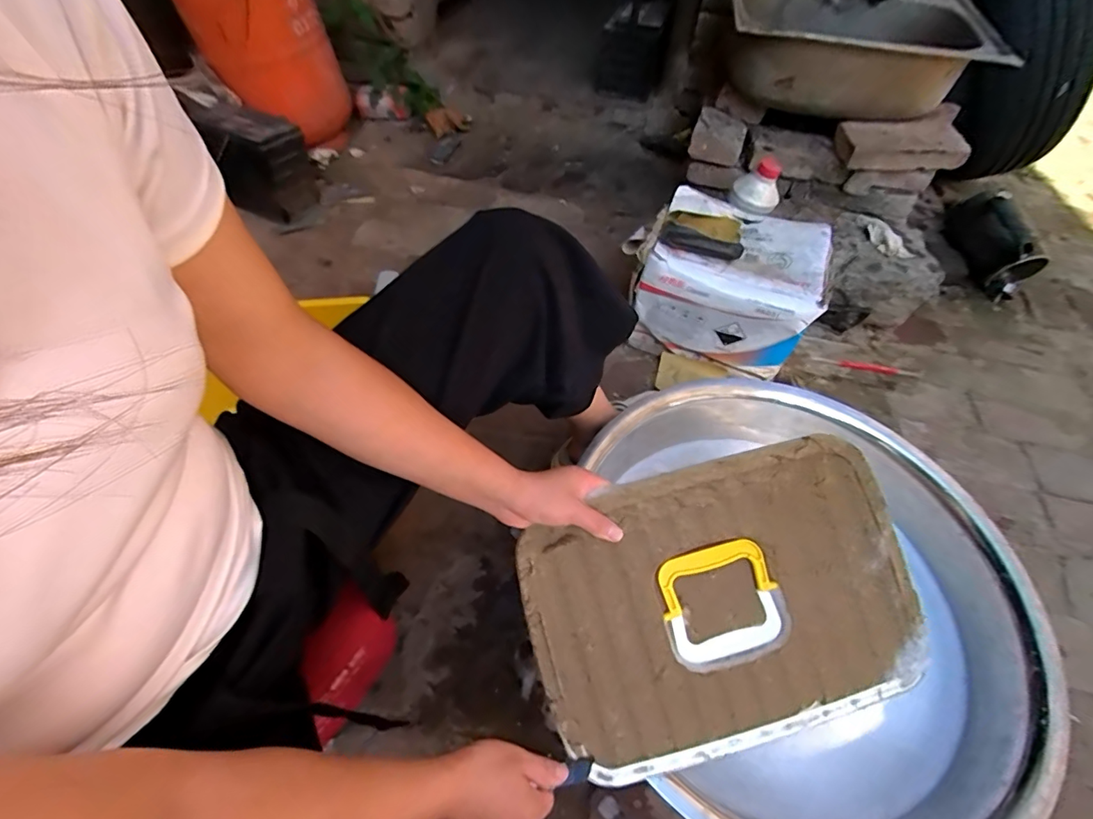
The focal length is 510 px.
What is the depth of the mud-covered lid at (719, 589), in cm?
51.2
